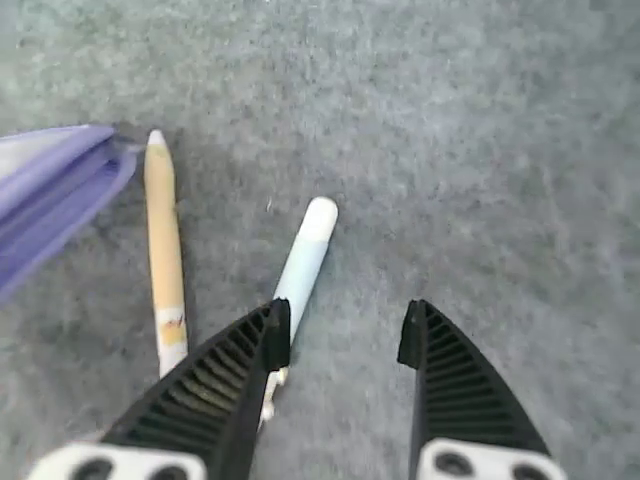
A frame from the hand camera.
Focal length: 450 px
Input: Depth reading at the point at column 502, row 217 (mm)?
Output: It's about 162 millimetres away.
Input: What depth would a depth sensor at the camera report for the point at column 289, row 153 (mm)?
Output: Around 177 millimetres.
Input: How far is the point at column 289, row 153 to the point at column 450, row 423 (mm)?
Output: The distance is about 121 millimetres.
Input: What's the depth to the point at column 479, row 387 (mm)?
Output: I'd estimate 94 millimetres.
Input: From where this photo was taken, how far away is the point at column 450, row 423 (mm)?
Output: 85 millimetres from the camera.
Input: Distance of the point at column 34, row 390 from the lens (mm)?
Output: The camera is 187 millimetres from the point at column 34, row 390.
